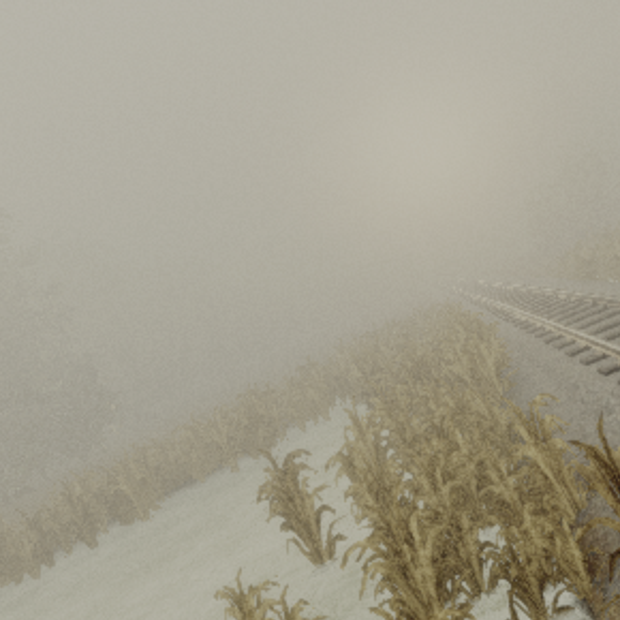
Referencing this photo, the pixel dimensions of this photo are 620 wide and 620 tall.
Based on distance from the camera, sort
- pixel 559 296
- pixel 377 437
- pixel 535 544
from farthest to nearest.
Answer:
1. pixel 559 296
2. pixel 377 437
3. pixel 535 544

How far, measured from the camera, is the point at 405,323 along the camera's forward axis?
30482 millimetres

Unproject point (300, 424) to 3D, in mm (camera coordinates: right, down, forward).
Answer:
(-246, 3878, 22651)

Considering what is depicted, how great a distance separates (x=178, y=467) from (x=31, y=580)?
18.9 feet

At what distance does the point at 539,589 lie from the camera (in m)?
6.14

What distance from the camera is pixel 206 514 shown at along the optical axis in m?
17.6

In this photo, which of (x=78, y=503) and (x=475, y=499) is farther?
(x=78, y=503)

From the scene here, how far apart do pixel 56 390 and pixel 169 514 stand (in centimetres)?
1877

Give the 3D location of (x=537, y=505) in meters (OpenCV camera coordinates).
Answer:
(2.68, 2.31, 7.73)

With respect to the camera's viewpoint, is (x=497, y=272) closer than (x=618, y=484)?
No

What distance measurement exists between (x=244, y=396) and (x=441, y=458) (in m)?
17.8

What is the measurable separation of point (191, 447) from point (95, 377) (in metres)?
18.3

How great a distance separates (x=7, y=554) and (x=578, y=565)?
55.8ft

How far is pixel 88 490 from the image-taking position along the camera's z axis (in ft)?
66.7

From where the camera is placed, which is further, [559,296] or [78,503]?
[559,296]

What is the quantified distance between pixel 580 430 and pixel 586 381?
206cm

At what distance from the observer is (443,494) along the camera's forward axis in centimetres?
820

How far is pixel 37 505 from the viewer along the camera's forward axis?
31.6 metres

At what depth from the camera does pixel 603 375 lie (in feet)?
35.0

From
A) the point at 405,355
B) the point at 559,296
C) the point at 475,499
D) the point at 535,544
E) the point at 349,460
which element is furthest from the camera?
the point at 559,296

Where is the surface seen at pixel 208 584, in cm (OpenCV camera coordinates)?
(-179, 500, 1232)
